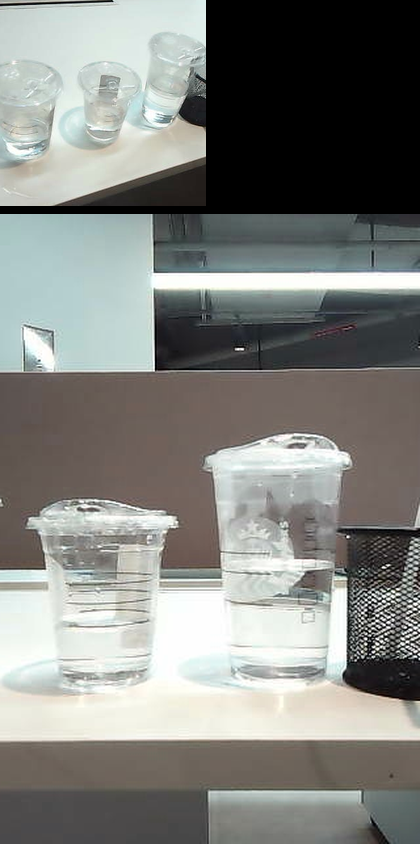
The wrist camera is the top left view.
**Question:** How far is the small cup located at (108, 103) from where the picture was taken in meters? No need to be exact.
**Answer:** 0.46

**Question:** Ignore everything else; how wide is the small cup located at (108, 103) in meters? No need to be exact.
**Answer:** 0.08

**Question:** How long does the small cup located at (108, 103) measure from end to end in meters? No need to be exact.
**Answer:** 0.12

